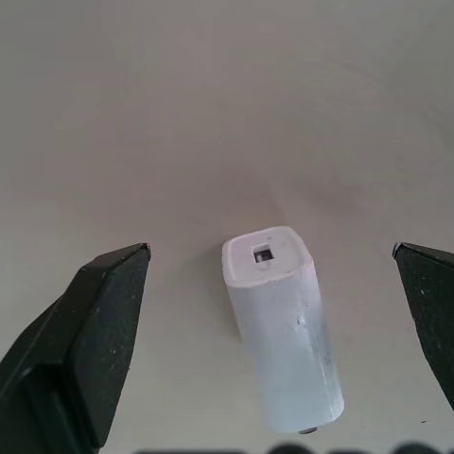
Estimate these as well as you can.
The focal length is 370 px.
Is the white charger small enough across to fit a 4.1 cm opening?
a: Yes b: No
a
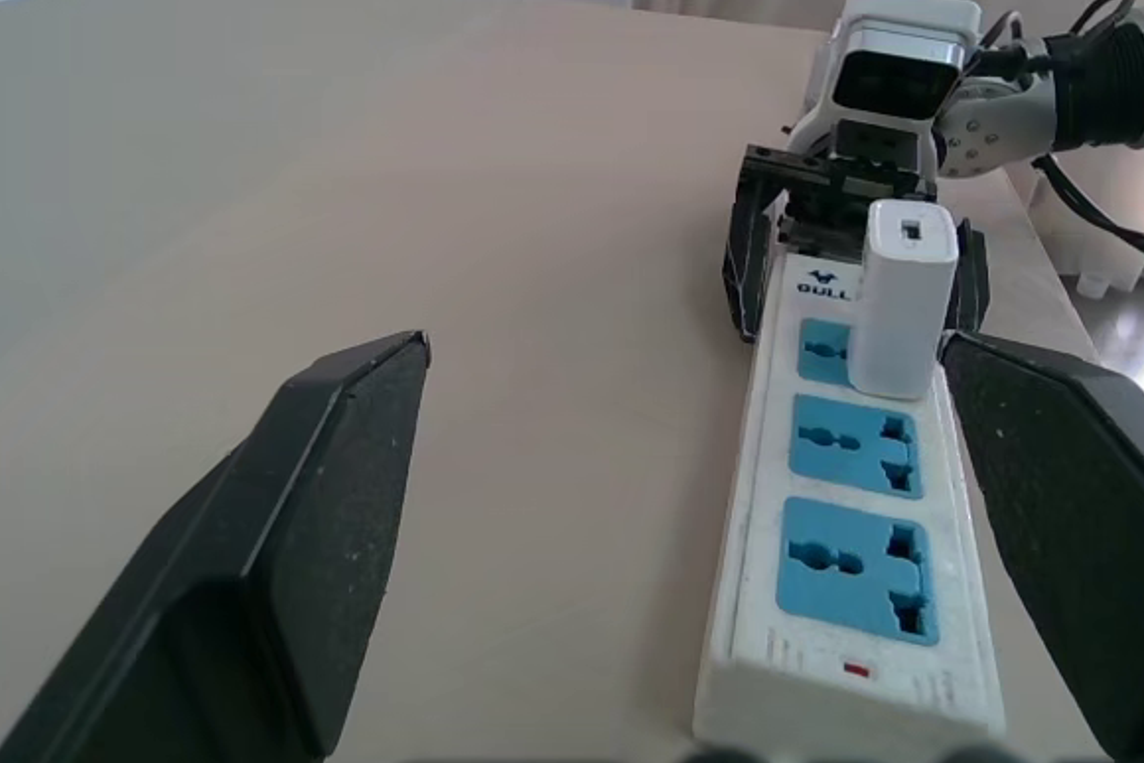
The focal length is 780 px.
Is the charger small enough across to fit a 5.7 cm opening?
a: Yes b: No
a
